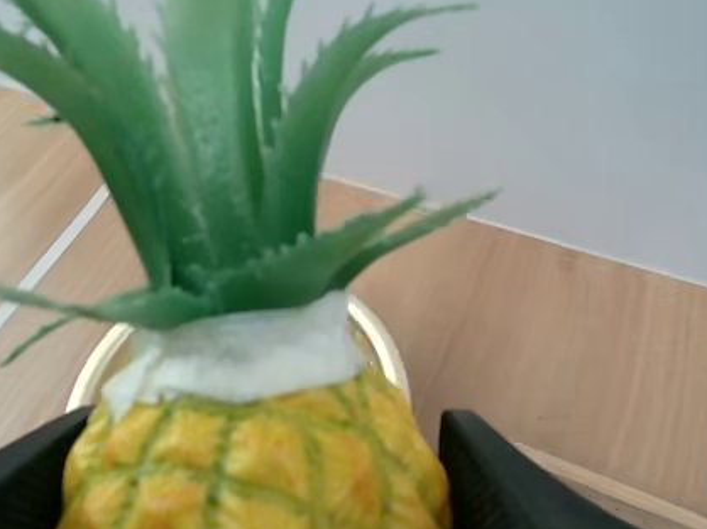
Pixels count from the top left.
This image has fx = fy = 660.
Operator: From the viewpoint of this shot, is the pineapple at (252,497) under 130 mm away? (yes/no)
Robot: yes
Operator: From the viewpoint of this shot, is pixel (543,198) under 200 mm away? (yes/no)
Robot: no
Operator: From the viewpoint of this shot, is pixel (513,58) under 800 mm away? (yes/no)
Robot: yes
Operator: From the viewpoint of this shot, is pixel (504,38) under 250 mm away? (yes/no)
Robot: no
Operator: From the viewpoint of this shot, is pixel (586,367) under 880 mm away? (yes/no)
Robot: yes
